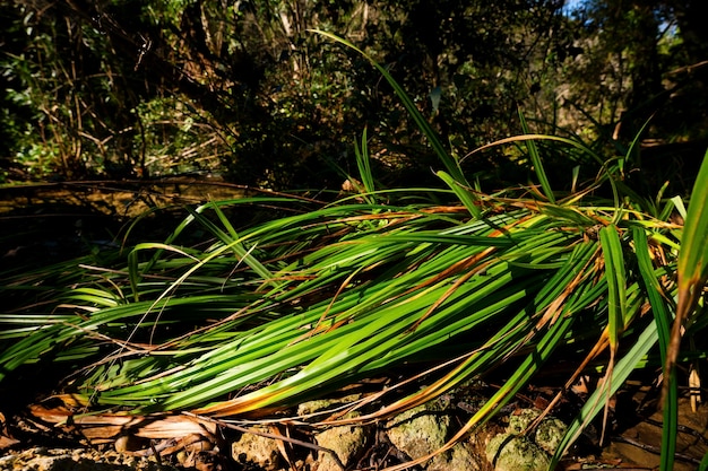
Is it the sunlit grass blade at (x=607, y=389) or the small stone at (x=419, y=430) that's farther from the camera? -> The small stone.
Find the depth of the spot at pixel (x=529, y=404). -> 66.0 cm.
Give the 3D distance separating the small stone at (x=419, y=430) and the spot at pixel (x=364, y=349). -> 13.3 cm.
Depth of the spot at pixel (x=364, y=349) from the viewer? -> 59.0 cm.
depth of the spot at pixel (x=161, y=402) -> 63.8 cm.
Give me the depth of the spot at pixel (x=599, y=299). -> 66.2 cm.
